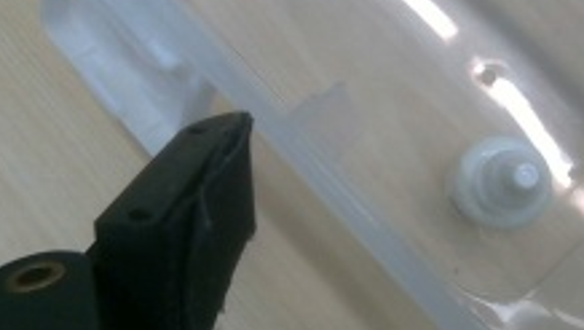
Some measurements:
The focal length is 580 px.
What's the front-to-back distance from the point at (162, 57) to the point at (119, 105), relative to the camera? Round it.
about 5 centimetres

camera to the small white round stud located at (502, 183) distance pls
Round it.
about 22 centimetres

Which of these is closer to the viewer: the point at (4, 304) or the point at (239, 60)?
the point at (4, 304)

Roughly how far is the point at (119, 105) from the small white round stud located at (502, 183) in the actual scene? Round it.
about 14 centimetres

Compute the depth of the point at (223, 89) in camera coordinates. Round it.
about 15 centimetres

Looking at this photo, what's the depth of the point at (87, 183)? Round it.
about 25 centimetres

